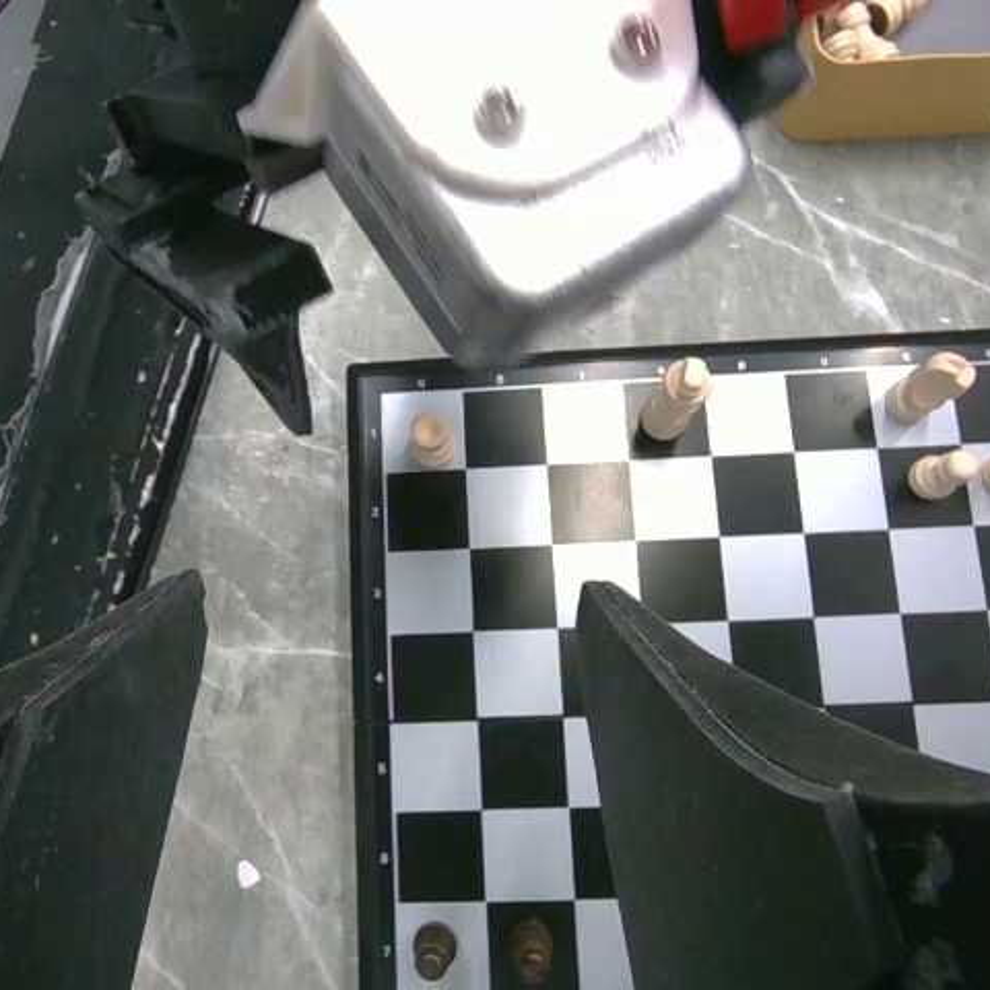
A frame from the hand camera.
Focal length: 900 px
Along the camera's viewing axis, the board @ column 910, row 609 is 329 mm out.
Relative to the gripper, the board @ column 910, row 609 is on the right.
